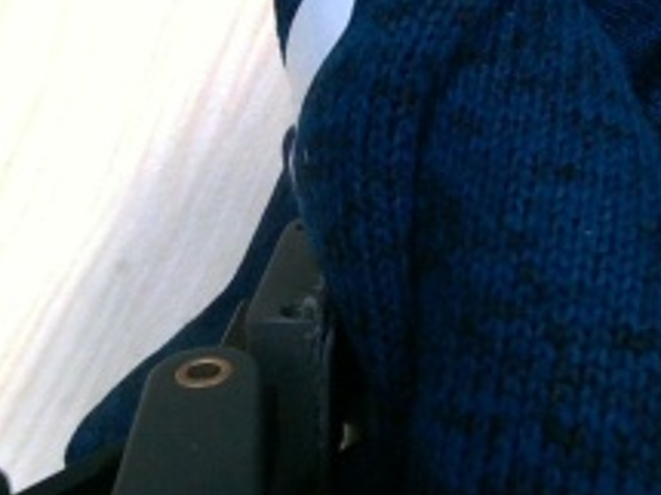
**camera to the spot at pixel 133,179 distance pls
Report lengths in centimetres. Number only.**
21.1

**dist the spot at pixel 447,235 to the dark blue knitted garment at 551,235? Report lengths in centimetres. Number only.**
1.1

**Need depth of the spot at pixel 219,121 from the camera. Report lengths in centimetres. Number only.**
21.6

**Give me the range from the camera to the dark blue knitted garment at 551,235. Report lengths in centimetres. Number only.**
6.3

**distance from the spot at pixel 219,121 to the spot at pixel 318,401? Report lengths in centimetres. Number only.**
15.1

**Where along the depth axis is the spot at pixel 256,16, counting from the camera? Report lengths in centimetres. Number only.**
22.8

